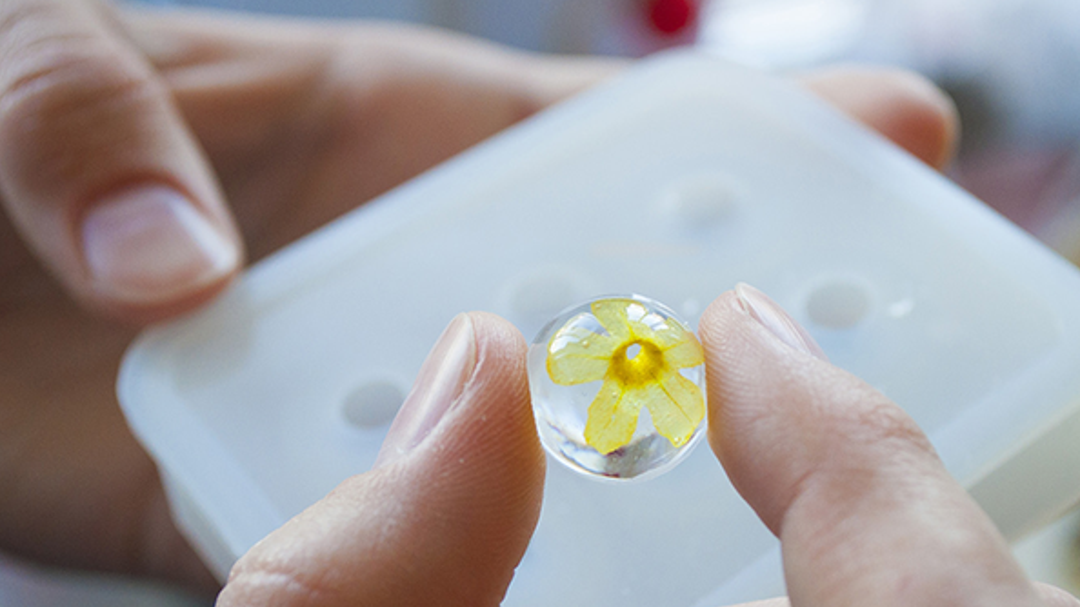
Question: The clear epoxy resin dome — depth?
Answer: 13.4 centimeters.

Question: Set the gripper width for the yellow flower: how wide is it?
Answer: Probably around 1.4 centimeters.

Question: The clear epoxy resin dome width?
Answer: Looks like 1.6 centimeters.

